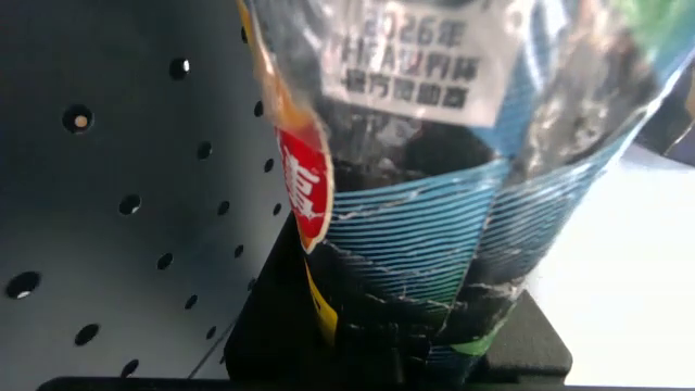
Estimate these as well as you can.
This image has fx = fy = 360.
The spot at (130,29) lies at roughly 3.0 inches from the camera.
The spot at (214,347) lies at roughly 6.3 inches from the camera.
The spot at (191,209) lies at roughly 4.5 inches from the camera.
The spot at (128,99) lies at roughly 3.2 inches from the camera.
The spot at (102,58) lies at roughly 2.9 inches from the camera.
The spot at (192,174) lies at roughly 4.3 inches from the camera.
